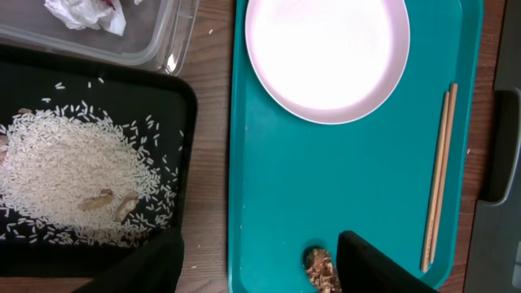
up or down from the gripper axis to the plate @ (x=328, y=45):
up
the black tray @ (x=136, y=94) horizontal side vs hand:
left
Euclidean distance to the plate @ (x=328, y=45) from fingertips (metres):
0.26
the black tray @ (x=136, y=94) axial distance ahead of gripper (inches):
7
